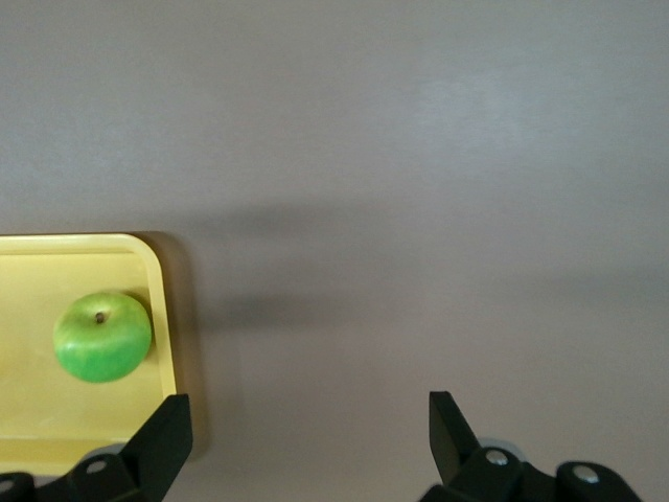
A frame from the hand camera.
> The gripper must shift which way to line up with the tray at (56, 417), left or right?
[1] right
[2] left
2
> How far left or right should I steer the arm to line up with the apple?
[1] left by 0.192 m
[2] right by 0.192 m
1
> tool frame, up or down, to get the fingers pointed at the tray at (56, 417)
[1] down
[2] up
1
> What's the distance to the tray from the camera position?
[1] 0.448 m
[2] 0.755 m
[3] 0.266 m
1
